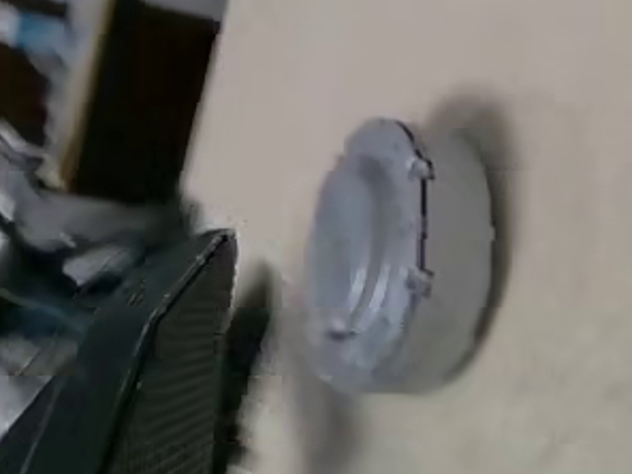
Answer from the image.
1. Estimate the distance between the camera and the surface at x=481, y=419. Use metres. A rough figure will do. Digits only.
0.25
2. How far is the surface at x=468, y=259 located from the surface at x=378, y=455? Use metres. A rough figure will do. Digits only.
0.09
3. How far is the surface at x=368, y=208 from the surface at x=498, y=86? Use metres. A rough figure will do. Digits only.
0.06
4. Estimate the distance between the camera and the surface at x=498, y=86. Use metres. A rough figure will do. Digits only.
0.26
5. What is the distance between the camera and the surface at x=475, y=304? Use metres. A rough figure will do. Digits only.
0.25
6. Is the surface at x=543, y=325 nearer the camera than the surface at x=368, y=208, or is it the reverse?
surface at x=543, y=325
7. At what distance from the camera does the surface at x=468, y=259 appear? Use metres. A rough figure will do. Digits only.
0.25
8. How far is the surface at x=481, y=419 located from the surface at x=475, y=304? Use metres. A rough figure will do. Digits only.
0.03
